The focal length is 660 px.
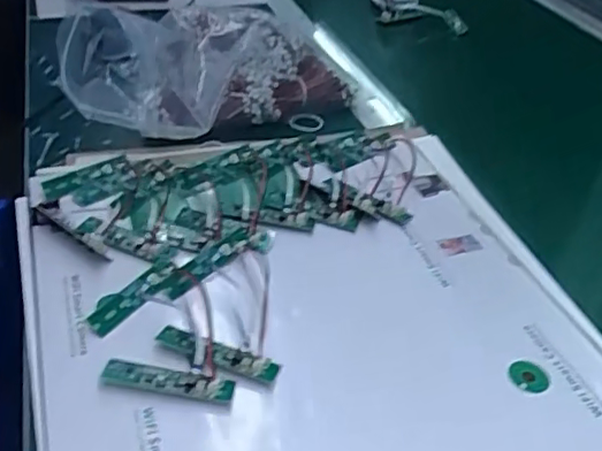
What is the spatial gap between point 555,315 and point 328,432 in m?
0.197

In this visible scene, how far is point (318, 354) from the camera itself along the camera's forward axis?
17.30 inches

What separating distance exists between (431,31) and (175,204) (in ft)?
2.066

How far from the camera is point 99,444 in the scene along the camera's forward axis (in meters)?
0.369

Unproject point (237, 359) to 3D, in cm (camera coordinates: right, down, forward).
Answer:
(-4.1, 8.6, 41.9)

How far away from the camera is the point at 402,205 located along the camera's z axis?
56.9cm

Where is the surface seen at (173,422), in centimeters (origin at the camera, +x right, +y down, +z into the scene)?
(-7.6, 11.8, 38.7)

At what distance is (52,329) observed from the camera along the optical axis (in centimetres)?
42.9

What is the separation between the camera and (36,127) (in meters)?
0.641

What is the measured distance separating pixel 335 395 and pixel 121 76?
0.443 meters

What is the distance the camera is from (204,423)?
0.390 m

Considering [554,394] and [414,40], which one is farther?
[414,40]

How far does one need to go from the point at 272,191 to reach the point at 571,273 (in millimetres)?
842

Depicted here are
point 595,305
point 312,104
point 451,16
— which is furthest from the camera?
point 595,305

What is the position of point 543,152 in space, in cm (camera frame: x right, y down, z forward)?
(42.6, -12.8, 118.0)

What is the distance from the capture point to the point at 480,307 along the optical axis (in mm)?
484

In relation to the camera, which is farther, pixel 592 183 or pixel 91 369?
pixel 592 183

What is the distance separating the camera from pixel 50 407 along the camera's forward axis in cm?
38.8

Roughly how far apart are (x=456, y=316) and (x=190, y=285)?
192mm

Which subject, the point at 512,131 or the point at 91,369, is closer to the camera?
the point at 91,369

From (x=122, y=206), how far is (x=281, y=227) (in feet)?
0.432

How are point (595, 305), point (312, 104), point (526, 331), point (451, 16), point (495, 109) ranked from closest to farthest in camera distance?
point (526, 331) → point (312, 104) → point (451, 16) → point (495, 109) → point (595, 305)

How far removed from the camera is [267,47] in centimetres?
69.4
